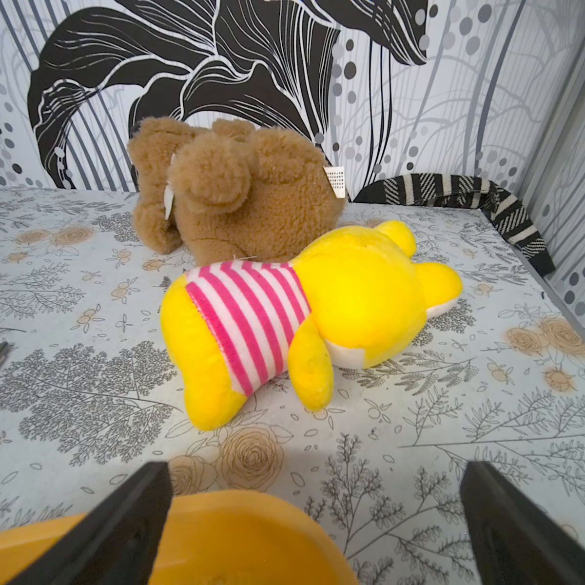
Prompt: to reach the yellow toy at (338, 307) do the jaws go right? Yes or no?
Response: yes

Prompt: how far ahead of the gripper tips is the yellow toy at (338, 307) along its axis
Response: 10.9cm

